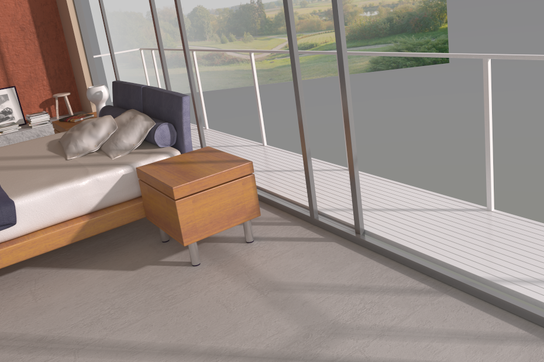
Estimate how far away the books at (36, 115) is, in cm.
716.6
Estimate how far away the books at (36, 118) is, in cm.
717.0
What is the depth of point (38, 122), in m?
7.166
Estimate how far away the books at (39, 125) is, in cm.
719.6
